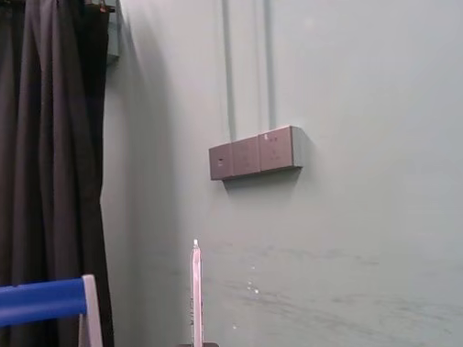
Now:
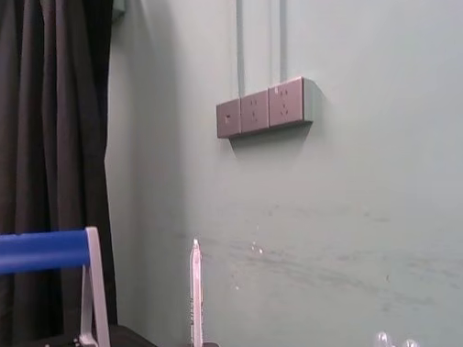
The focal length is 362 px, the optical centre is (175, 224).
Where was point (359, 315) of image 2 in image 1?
out of view
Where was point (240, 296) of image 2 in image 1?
[238, 337]
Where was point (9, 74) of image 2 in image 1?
[7, 119]
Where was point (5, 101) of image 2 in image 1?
[2, 145]
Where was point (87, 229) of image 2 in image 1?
[84, 278]
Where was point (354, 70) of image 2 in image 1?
[339, 119]
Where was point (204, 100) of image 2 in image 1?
[197, 144]
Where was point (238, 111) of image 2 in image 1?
[230, 155]
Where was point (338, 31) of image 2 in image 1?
[322, 83]
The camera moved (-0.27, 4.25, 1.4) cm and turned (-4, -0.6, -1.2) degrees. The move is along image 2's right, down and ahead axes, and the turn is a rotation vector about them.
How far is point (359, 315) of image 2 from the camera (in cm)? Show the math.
Match in image 1: out of view, so can't triangulate
Depth by eye ≈ 69.5 cm
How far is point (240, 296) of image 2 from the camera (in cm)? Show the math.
Match in image 1: (238, 337)
Lens distortion: small
Corrected for the turn = (238, 337) rotated by (4, 0.6, 1.2) degrees = (239, 311)
Shift in y = 311 − 296 = 15 px
Pixels from centre = 311 − 224 = 87 px
Depth = (focal length × move down − pixels from centre × move ahead) / shift = (362 × 4.25 − 87 × 1.4) / 15 = (1538.5 − 121.8) / 15 = 1416.7 / 15 = 94.4 cm
